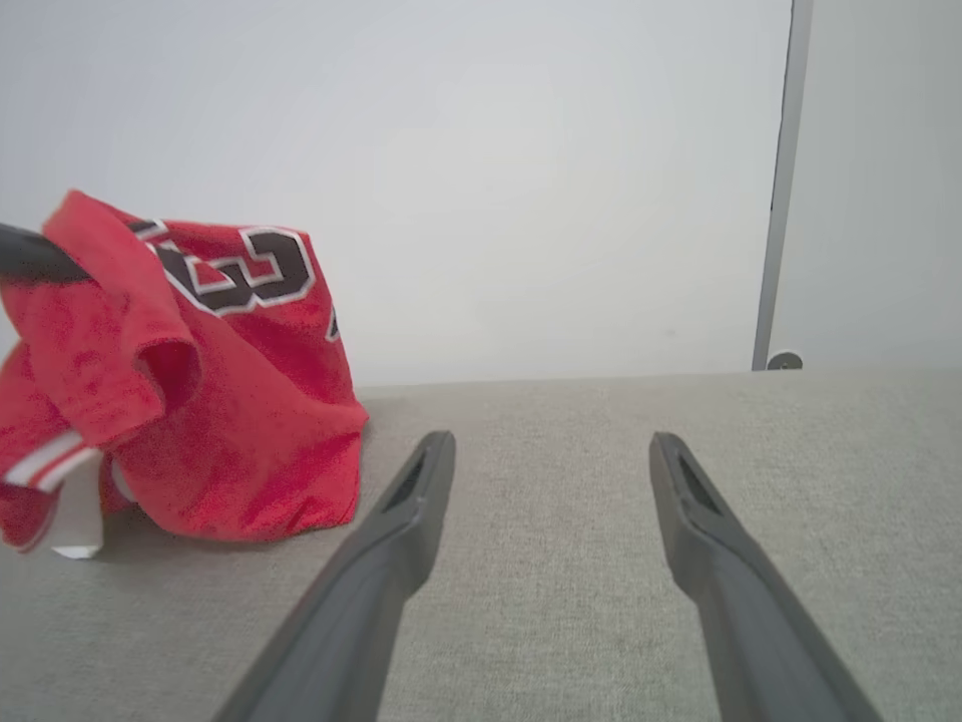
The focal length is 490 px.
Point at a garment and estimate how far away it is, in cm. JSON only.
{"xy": [152, 369], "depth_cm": 19.0}
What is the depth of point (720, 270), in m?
0.588
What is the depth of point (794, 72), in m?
0.501
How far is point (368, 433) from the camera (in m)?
0.362
